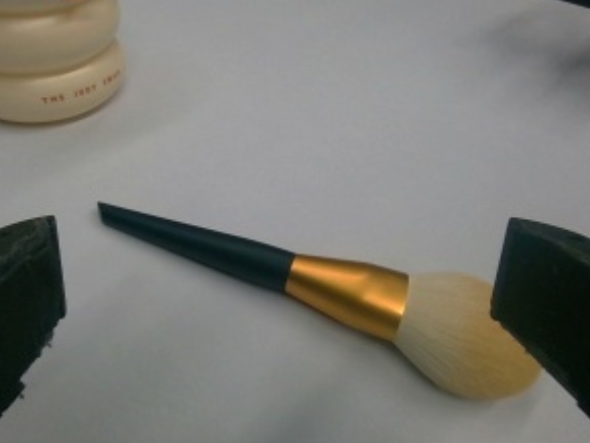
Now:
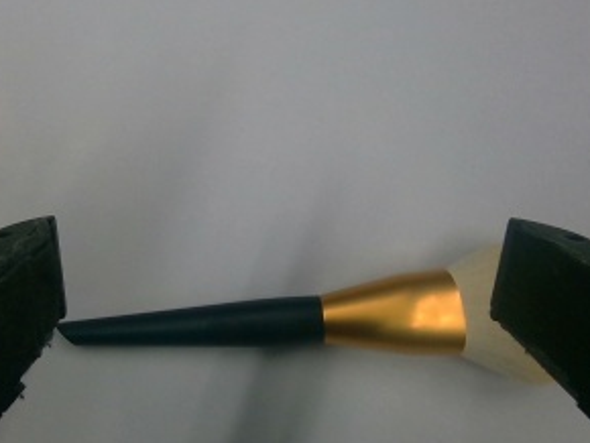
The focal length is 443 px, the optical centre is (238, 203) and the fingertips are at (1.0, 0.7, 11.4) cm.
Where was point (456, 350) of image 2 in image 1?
[391, 333]
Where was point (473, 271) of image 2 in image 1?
[429, 284]
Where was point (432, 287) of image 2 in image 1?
[387, 279]
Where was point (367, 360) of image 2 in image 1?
[316, 318]
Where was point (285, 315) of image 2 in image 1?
[263, 253]
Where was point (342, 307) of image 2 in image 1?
[309, 267]
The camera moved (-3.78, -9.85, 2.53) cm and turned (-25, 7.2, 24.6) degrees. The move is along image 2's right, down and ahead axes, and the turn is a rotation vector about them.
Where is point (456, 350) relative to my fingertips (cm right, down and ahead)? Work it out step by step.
Match in image 1: (391, 333)
Lens distortion: small
With the camera's turn undone = (391, 333) rotated by (25, -7.2, -24.6) degrees = (329, 79)
Parallax in y = 79 - 350 = -271 px
Pixels from centre = 79 - 203 = -124 px
Depth = (focal length * move down - pixels from centre * move ahead) / parallax = (443 * (-9.85) - (-124) * 2.53) / (-271) = (-4363.55 - (-313.72)) / (-271) = -4049.83 / (-271) = 14.9 cm
Right of the camera = (x - centre x) * depth / focal length = (456 - 238) * 14.9 / 443 = 7.3 cm
Down from the camera = (y - centre y) * depth / focal length = (350 - 203) * 14.9 / 443 = 4.9 cm
From the fingertips = (right, down, depth) - fingertips = (7.3, 4.9, 14.9) - (1.0, 0.7, 11.4) = (6.3, 4.2, 3.5) cm
Between the fingers? no
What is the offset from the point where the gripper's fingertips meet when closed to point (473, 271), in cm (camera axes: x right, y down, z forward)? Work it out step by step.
Match in image 1: (429, 284)
Lens distortion: small
With the camera's turn undone = (429, 284) rotated by (25, -7.2, -24.6) degrees = (350, 16)
Parallax in y = 16 - 271 = -255 px
Pixels from centre = 16 - 203 = -187 px
Depth = (focal length * move down - pixels from centre * move ahead) / parallax = (443 * (-9.85) - (-187) * 2.53) / (-255) = (-4363.55 - (-473.11)) / (-255) = -3890.44 / (-255) = 15.3 cm
Right of the camera = (x - centre x) * depth / focal length = (473 - 238) * 15.3 / 443 = 8.1 cm
Down from the camera = (y - centre y) * depth / focal length = (271 - 203) * 15.3 / 443 = 2.3 cm
From the fingertips = (right, down, depth) - fingertips = (8.1, 2.3, 15.3) - (1.0, 0.7, 11.4) = (7.1, 1.6, 3.9) cm
Between the fingers? no
